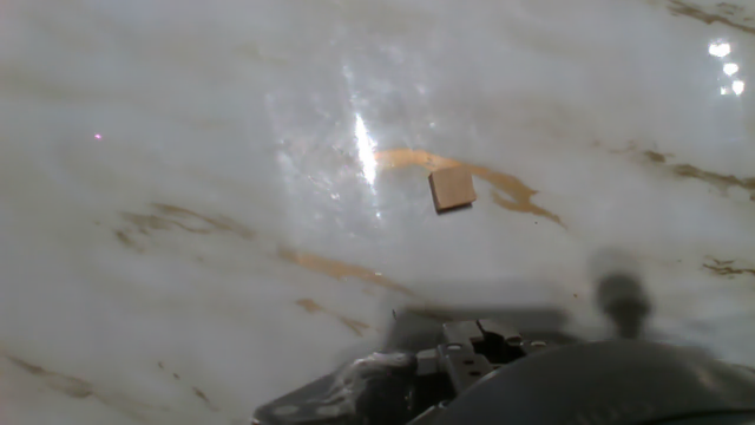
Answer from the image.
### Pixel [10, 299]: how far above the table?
Its height is 0.0cm.

